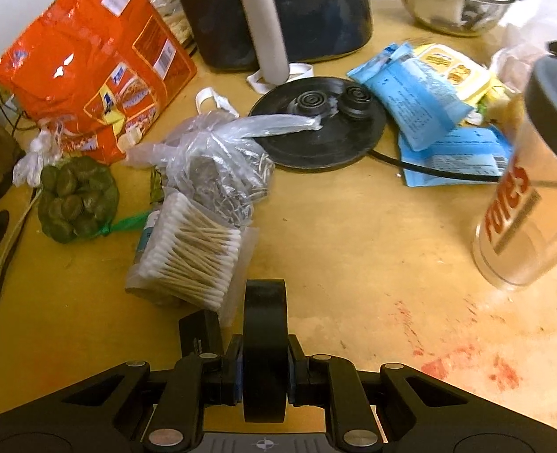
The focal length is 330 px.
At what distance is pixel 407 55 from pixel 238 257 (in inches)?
11.13

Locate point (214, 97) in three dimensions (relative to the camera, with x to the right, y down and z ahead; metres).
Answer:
(-0.080, -0.170, 0.406)

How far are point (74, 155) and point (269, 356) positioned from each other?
16.46 inches

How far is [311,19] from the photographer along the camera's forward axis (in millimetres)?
359

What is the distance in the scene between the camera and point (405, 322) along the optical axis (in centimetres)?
23.3

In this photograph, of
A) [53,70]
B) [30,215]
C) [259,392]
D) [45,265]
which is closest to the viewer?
[259,392]

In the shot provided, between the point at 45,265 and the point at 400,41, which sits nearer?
the point at 45,265

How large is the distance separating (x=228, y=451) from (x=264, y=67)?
373mm

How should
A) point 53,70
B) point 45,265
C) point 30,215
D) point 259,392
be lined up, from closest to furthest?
1. point 259,392
2. point 53,70
3. point 45,265
4. point 30,215

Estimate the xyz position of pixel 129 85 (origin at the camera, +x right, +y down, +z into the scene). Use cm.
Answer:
(-17.0, -17.0, 33.8)

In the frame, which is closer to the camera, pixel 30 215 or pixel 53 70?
pixel 53 70

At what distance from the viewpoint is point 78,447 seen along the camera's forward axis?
4.1cm

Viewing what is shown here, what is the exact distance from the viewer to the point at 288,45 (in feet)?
1.261

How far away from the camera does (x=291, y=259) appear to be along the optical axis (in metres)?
0.279

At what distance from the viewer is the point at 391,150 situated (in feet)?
1.035

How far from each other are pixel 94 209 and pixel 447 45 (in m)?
0.540

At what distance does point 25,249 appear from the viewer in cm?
36.8

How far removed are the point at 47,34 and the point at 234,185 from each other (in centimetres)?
25.9

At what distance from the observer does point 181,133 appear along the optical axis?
0.320 m

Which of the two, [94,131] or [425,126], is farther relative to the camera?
[94,131]

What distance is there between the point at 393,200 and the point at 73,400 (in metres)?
0.284

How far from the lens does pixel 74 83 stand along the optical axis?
0.914 feet

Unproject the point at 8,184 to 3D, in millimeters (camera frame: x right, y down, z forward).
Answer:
(-499, -96, 466)
